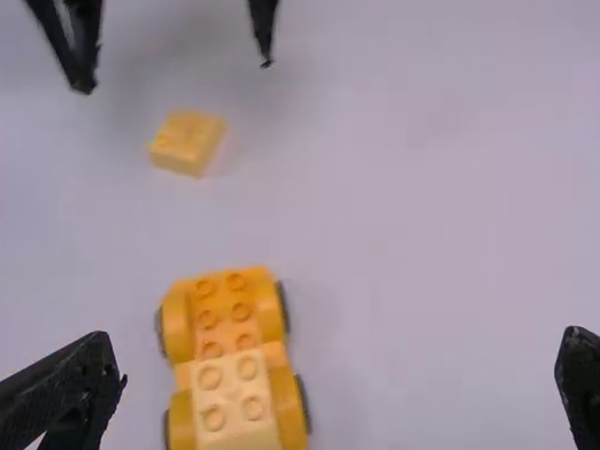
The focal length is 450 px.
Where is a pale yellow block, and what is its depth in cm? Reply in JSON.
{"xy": [186, 141], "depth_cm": 27.7}
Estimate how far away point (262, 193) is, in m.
0.284
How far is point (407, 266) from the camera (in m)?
0.263
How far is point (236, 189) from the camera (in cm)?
28.4
